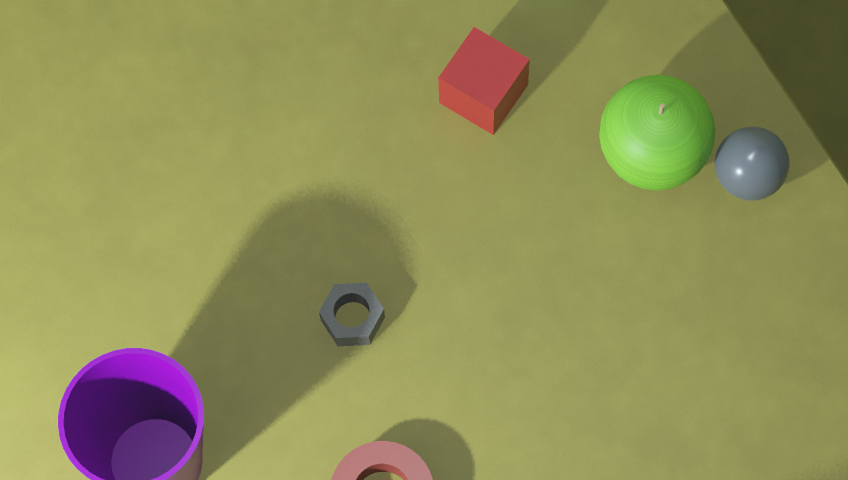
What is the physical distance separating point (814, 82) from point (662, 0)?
28.79 inches

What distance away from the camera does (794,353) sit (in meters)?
1.33

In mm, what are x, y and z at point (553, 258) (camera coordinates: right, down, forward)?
(75, 11, 1353)

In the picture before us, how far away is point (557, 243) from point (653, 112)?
9.9cm

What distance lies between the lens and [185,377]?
1.23 metres

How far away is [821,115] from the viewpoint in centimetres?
209.5

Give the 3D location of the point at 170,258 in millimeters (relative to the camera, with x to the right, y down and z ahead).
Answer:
(-147, 11, 1358)

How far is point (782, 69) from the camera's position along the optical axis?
2111mm

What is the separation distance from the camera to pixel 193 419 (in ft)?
4.18

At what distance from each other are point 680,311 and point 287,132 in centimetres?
25.4

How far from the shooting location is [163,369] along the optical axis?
1250 millimetres

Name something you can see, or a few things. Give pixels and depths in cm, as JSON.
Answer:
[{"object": "nut", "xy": [348, 296], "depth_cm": 133.6}, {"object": "cube", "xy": [483, 80], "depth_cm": 134.9}]

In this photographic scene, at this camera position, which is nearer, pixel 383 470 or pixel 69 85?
pixel 383 470

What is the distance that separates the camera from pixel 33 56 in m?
1.40

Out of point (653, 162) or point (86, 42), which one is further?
point (86, 42)

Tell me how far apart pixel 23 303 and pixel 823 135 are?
0.95 meters

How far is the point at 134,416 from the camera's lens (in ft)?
4.31
